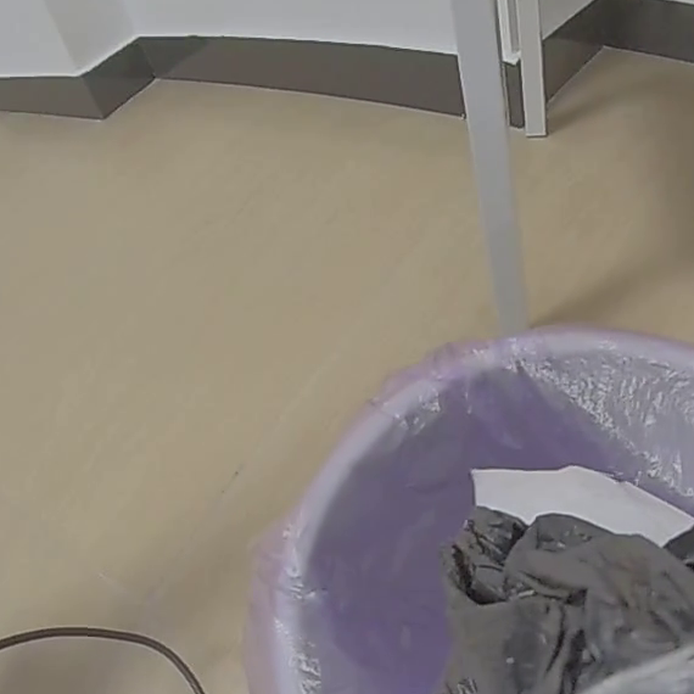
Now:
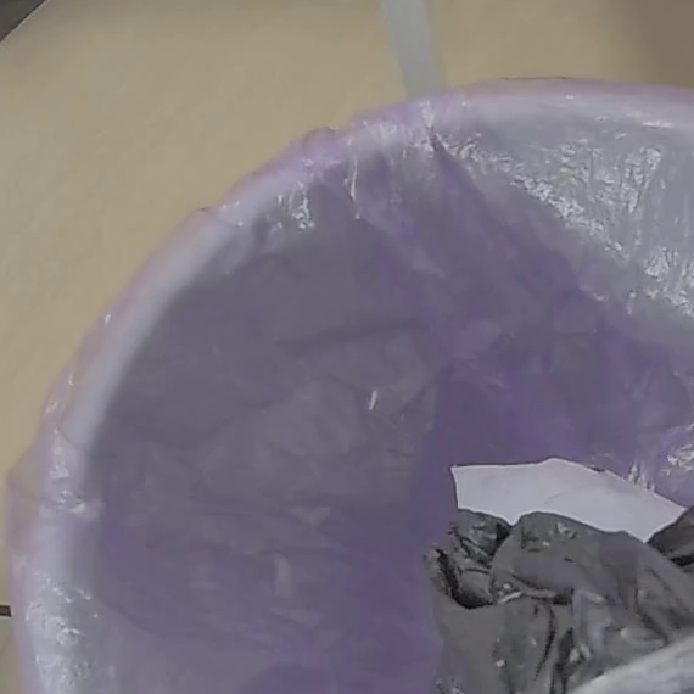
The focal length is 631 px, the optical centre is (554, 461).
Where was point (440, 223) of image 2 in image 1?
[520, 417]
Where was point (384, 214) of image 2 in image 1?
[484, 410]
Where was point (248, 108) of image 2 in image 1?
[343, 229]
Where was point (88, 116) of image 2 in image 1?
[196, 211]
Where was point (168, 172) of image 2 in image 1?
[271, 278]
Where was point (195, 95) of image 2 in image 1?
[295, 209]
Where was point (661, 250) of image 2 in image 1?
[660, 445]
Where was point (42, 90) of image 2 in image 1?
[152, 177]
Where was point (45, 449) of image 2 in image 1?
[270, 544]
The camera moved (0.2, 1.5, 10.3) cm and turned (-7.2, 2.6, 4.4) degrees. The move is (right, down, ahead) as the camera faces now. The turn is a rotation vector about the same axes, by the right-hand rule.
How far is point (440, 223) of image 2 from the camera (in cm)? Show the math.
Match in image 1: (520, 417)
Lens distortion: too large to triangulate
Estimated depth ~ 17.1 cm
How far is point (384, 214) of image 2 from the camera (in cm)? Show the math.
Match in image 1: (484, 410)
Lens distortion: too large to triangulate
Estimated depth ~ 16.5 cm
